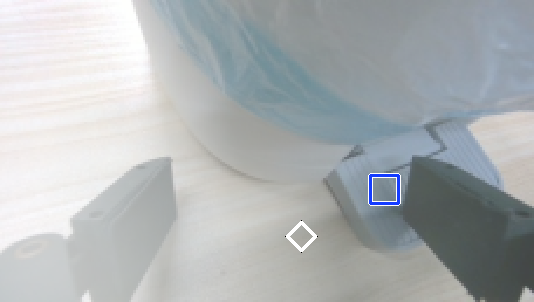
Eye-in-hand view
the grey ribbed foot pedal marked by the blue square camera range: 9.5cm.
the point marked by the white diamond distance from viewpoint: 10.4cm.
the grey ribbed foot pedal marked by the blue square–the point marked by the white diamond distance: 3.5cm.
